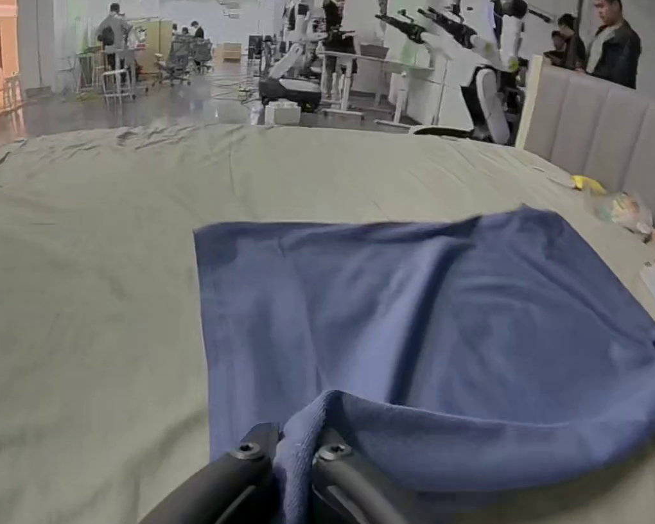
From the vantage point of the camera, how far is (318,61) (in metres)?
4.00

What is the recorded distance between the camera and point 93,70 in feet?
15.05

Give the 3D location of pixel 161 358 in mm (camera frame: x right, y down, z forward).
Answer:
(-127, 74, 256)

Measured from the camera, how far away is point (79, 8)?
4651 mm

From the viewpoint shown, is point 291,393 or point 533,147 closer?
point 291,393

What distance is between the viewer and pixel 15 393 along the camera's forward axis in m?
0.19

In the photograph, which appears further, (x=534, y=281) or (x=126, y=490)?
(x=534, y=281)

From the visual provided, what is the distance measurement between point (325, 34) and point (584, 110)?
3.35 m

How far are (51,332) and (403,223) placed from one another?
0.43m

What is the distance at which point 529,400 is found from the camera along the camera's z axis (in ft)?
0.88

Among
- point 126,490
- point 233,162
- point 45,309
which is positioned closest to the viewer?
point 126,490

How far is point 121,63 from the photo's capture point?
14.432 feet

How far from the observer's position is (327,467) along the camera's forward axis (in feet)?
0.26

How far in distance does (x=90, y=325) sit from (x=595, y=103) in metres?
1.36

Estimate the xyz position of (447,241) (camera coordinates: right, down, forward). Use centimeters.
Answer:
(15.8, -2.8, 46.6)

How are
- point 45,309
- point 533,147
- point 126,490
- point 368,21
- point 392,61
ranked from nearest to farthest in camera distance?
point 126,490 → point 45,309 → point 533,147 → point 392,61 → point 368,21

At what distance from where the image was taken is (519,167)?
981 mm

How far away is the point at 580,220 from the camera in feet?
2.28

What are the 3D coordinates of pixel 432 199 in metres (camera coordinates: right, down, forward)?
(0.188, -0.111, 0.633)

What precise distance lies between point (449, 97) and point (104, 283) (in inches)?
144.14

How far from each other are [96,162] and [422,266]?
635 millimetres

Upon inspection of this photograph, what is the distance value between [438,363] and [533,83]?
4.426 feet
